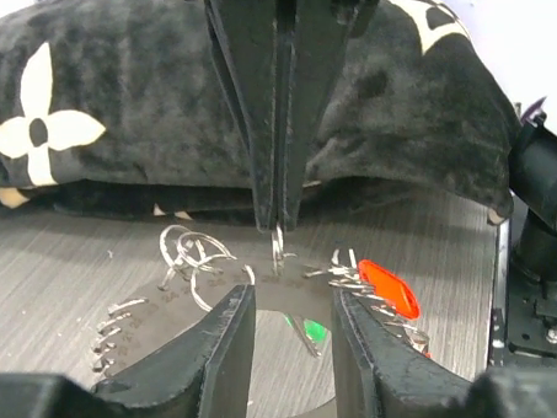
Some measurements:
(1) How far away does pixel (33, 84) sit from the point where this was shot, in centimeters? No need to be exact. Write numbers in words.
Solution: forty-eight centimetres
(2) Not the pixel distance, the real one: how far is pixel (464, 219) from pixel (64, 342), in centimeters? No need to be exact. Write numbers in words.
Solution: forty-two centimetres
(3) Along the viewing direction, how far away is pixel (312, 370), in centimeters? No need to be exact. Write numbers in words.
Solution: thirty-nine centimetres
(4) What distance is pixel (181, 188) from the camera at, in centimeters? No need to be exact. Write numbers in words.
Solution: forty-nine centimetres
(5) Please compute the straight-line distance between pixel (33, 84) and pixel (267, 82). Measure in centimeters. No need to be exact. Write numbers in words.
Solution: forty-two centimetres
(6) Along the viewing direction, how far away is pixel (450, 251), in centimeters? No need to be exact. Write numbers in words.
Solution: forty-eight centimetres
